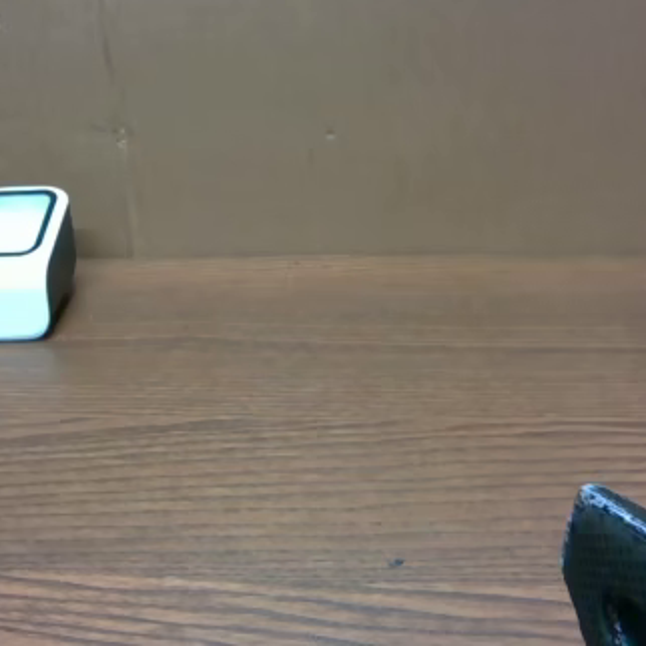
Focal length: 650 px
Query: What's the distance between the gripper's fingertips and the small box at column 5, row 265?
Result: 446 millimeters
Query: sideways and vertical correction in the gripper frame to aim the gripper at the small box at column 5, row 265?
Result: 188 millimeters left, 124 millimeters down
